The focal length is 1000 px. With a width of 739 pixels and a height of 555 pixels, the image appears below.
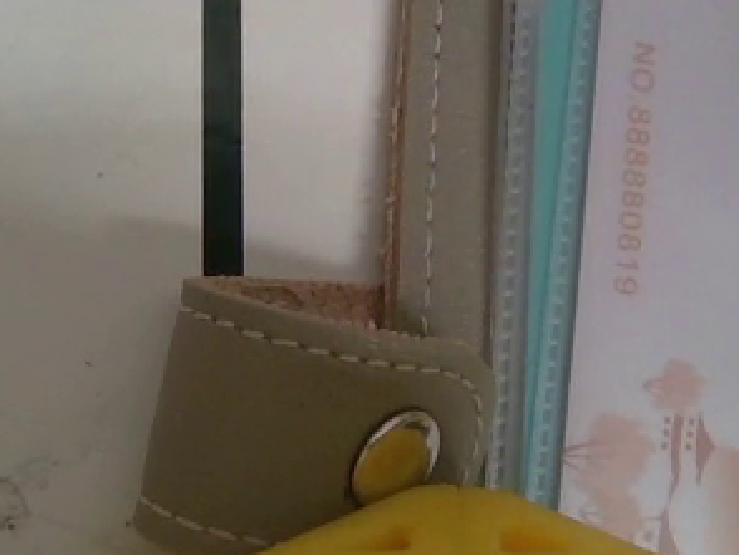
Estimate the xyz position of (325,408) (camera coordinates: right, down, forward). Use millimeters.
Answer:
(-4, 11, 85)

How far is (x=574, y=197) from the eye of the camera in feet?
0.329

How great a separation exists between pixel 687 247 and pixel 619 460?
2.3 centimetres

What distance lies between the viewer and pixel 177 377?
8.9cm

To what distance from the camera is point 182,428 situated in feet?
0.290

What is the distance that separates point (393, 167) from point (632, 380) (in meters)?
0.032

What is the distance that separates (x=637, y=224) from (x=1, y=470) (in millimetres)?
64

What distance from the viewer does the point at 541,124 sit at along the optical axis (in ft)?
0.331

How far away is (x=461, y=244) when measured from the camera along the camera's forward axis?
4.04 inches

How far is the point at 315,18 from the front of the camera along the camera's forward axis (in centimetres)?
10.2

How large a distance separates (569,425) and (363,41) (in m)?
0.044

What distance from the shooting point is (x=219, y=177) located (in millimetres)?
98

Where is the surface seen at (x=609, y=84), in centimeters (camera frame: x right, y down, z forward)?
(2.5, -2.0, 10.2)

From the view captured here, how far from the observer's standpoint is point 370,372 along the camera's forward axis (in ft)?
0.280

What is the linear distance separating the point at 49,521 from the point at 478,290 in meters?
0.045

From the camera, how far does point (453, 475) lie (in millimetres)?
92

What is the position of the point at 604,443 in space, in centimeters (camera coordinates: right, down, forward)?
(2.3, 1.6, 9.9)
